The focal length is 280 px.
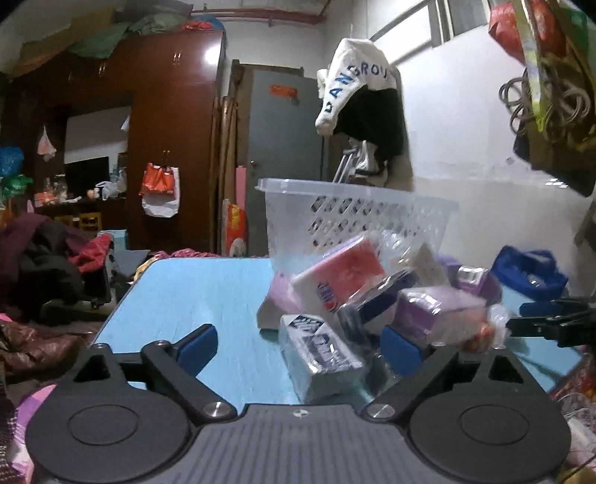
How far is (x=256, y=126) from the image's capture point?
2.43 metres

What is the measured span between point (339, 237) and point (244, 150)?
2.52 meters

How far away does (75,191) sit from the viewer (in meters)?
2.09

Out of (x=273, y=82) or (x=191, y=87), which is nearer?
(x=191, y=87)

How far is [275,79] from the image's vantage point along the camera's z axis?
231.6 cm

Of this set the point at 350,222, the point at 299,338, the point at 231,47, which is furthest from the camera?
the point at 231,47

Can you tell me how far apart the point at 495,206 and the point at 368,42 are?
1.11m

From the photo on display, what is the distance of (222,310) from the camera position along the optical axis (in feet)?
0.91

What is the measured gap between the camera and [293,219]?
0.31 meters

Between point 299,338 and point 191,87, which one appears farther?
point 191,87

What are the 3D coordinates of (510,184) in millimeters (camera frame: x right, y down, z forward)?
(706, -264, 694)

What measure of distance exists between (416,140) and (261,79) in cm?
189.3

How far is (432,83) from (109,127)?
303.1 centimetres

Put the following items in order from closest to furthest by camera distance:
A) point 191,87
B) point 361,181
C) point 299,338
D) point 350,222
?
point 299,338 → point 350,222 → point 361,181 → point 191,87

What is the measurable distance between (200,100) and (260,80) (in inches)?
27.32

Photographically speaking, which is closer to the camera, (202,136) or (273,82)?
(202,136)

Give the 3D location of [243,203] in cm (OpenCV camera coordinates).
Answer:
(-53.4, -59.1, 263.0)

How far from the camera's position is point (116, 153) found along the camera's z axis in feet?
7.69

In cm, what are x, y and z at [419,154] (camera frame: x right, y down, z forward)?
(59.5, -53.5, 118.3)

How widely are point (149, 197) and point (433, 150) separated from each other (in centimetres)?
212.4

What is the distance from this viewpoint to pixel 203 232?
2310 mm

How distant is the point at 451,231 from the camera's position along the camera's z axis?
1.02m

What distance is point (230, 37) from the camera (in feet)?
7.33
